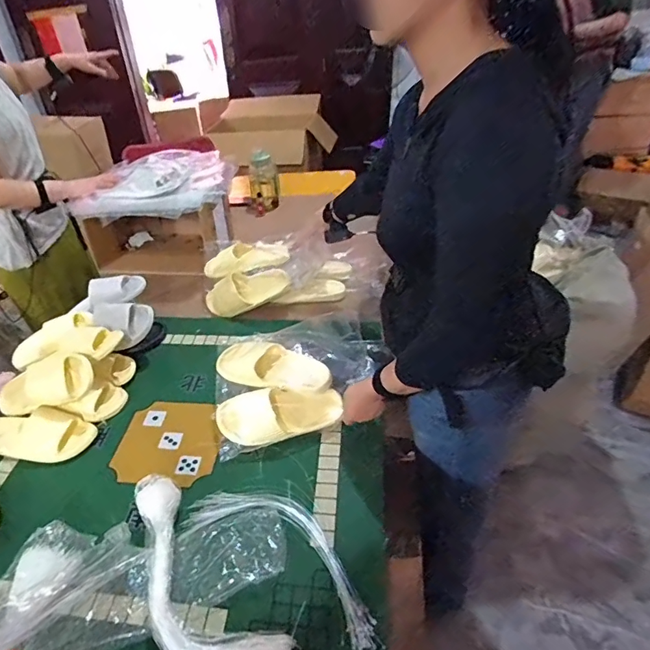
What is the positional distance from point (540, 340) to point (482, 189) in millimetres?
255

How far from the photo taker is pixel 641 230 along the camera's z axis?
251.3 cm

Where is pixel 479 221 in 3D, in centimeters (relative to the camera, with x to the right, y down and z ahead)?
(23.7, -15.9, 76.9)

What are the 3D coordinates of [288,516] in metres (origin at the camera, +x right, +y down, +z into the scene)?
(-0.065, 0.331, 0.750)

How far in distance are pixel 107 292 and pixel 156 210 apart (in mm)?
315

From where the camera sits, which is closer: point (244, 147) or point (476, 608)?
point (476, 608)

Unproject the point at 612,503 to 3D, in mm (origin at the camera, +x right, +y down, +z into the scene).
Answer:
(932, 594, 1559)

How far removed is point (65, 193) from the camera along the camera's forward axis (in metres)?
1.343

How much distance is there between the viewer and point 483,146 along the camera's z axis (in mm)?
718

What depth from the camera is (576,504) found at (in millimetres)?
1538

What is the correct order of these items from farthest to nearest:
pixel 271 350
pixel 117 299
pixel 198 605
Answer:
pixel 117 299
pixel 271 350
pixel 198 605

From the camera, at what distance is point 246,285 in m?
1.223

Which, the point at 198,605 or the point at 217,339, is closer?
the point at 198,605

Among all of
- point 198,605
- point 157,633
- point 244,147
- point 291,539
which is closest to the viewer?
point 157,633

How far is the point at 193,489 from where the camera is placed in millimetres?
803

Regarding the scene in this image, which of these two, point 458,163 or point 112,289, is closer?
point 458,163

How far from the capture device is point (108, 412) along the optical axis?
0.944 metres

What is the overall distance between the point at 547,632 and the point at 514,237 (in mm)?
1083

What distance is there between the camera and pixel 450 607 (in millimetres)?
1207

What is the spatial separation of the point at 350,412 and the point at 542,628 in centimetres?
88.9

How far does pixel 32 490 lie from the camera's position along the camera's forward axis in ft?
2.604

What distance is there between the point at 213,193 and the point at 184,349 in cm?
52.6

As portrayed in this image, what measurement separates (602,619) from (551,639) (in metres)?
0.165
